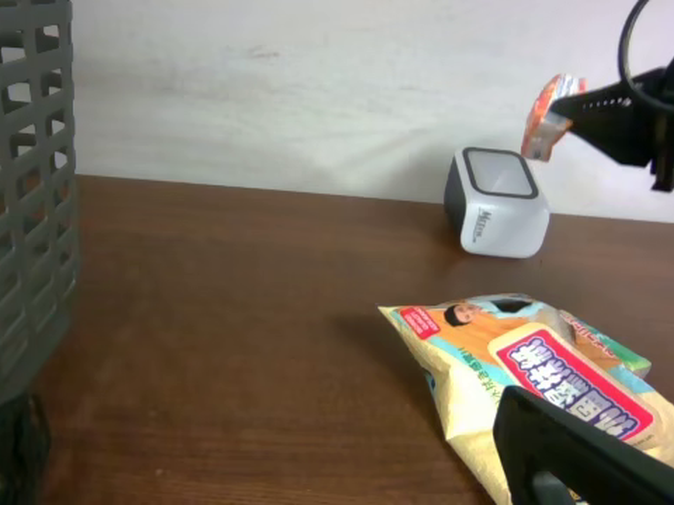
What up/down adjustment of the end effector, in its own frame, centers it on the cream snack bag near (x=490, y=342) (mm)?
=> The gripper should go 119 millimetres down.
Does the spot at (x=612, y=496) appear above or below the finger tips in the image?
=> In the image, the spot at (x=612, y=496) is below the finger tips.
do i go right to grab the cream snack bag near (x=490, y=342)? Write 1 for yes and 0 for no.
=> 1
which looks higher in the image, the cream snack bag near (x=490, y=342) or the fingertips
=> In the image, the cream snack bag near (x=490, y=342) appears higher than the fingertips.
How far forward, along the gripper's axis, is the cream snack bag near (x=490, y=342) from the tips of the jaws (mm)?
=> Looks like 180 millimetres.
